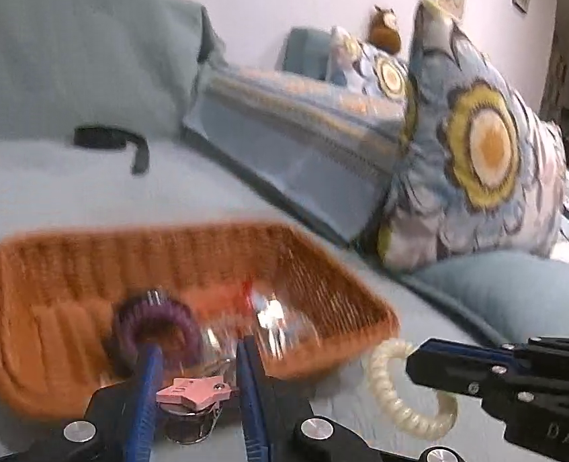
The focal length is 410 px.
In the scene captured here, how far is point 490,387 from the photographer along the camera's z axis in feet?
0.50

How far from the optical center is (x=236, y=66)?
1.15 metres

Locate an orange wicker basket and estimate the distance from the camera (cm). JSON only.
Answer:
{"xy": [40, 276], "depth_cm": 30.2}

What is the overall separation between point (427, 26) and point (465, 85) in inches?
3.82

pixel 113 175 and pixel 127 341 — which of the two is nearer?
pixel 127 341

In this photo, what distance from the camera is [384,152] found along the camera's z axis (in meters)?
0.65

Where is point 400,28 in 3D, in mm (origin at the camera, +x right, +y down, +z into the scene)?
(601, -966, 1782)

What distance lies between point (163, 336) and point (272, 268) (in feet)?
0.60

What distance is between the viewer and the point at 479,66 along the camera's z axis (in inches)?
20.49

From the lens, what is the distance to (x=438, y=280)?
55.0 centimetres

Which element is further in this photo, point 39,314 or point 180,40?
point 180,40

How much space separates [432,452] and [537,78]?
12.057 ft

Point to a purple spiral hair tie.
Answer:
(158, 320)

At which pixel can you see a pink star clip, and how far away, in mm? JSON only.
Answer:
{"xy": [195, 392], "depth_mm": 110}

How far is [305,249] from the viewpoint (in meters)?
0.41

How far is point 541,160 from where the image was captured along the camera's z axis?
25.31 inches

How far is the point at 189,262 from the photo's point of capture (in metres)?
0.39

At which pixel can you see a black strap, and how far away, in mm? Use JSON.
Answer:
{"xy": [111, 139], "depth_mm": 943}

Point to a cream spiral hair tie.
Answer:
(386,384)

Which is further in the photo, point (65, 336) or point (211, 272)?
point (211, 272)

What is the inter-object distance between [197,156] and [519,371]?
926 mm

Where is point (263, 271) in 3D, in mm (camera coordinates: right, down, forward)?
(-22, 42, 431)
